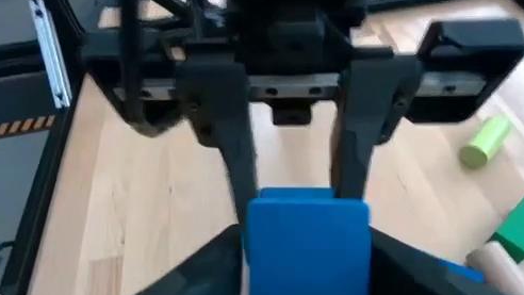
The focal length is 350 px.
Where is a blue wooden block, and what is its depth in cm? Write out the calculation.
Location: (309, 244)
Edge pixels: (249, 259), (370, 259)
Apparent size = 370 - 249 = 121 px
Real size ≈ 3.0 cm
Distance from the camera = focal length * real size / apparent size = 350 * 3.0 / 121 = 8.7 cm
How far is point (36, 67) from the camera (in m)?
0.58
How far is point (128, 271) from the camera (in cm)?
34.2
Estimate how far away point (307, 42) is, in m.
0.15
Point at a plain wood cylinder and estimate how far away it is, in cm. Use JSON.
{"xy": [489, 259], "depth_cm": 29.2}
